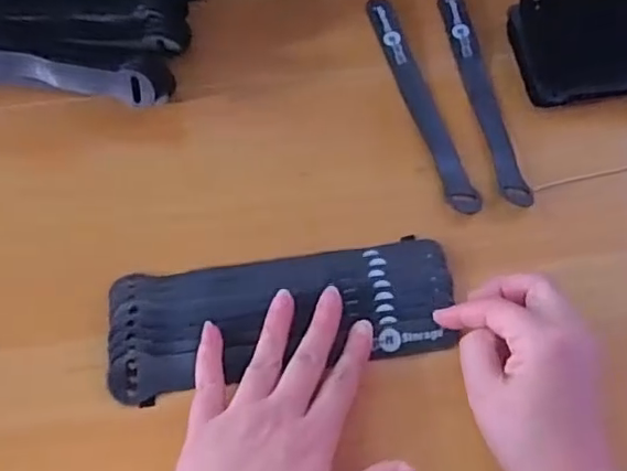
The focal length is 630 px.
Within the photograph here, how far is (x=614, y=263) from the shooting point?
0.397 meters

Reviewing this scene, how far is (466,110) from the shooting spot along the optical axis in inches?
18.00

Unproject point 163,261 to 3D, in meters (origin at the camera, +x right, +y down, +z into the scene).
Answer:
(-0.109, 0.019, 0.479)

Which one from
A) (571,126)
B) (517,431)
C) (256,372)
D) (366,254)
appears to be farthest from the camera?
(571,126)

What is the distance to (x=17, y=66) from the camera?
1.472ft

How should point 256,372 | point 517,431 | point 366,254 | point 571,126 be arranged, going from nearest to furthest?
point 517,431 → point 256,372 → point 366,254 → point 571,126

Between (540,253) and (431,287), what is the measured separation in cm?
8.3

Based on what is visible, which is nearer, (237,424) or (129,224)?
(237,424)

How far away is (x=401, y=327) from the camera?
1.227 feet

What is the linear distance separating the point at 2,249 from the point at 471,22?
0.383 metres

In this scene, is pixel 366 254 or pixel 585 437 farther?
pixel 366 254

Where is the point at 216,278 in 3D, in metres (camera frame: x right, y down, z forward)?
(-0.058, 0.026, 0.397)

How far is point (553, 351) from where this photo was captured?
12.13 inches

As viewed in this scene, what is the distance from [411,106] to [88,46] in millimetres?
234

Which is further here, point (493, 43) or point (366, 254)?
point (493, 43)

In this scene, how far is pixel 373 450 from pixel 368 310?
0.079 metres

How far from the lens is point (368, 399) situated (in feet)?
1.190

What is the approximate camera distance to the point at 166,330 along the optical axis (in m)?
0.376

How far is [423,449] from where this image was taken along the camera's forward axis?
35.1 centimetres

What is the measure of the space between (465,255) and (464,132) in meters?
0.093

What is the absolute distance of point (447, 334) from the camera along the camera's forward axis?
14.55 inches

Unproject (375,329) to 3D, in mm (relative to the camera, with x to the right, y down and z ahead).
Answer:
(38, 55, 374)

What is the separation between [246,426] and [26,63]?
29.5cm
